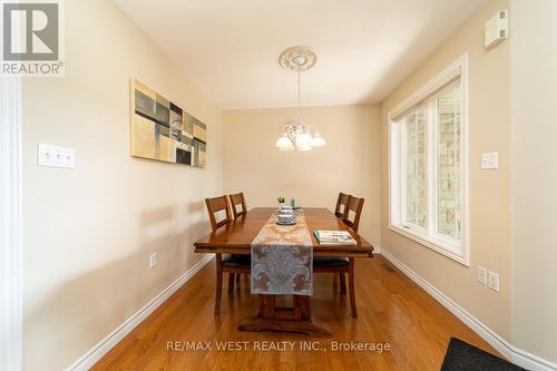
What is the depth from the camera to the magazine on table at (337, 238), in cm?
154.6
